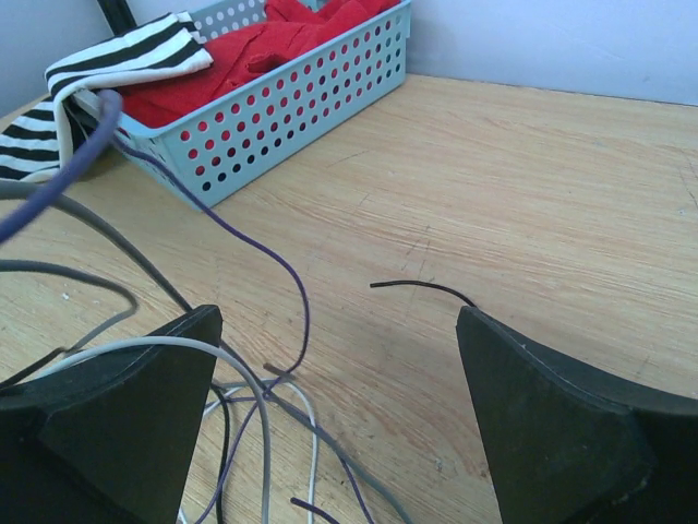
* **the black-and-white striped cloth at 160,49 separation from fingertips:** 38.0 cm
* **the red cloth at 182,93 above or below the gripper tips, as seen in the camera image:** above
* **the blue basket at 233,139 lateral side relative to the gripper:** left
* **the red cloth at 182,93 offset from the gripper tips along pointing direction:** 29.6 cm
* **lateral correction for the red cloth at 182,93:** left
